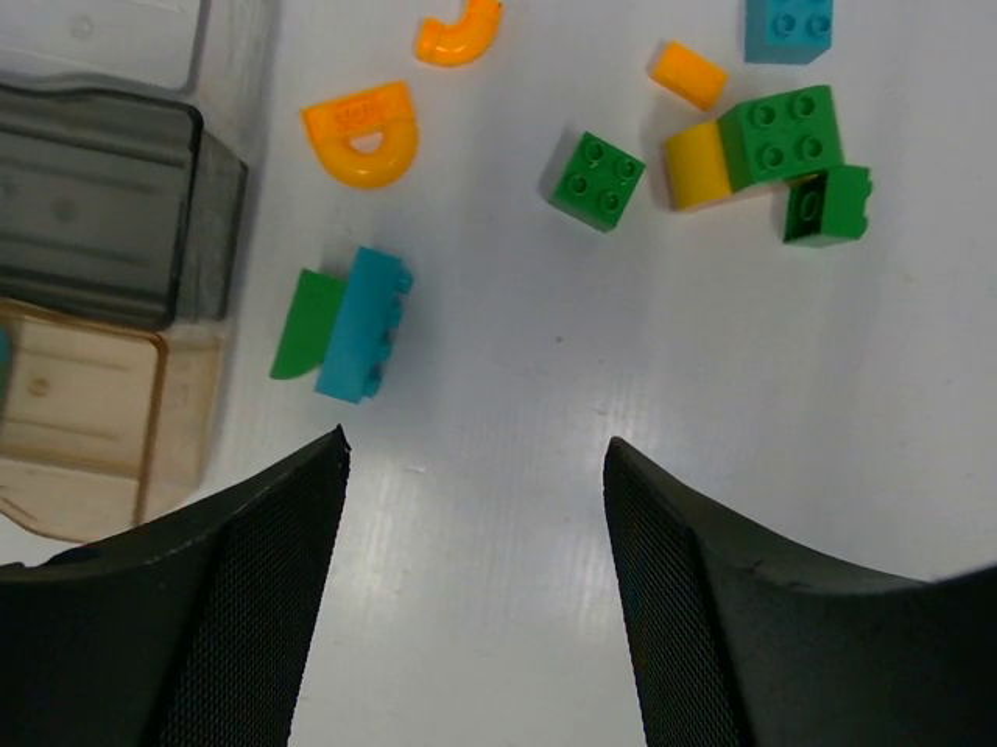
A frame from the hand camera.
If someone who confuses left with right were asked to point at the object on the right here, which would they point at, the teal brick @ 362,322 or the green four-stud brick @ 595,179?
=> the teal brick
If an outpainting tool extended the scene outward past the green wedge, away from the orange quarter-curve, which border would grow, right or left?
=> left
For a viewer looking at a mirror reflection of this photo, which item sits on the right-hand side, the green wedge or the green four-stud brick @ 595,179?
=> the green wedge
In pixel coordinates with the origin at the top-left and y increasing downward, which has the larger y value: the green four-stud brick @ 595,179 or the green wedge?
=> the green wedge
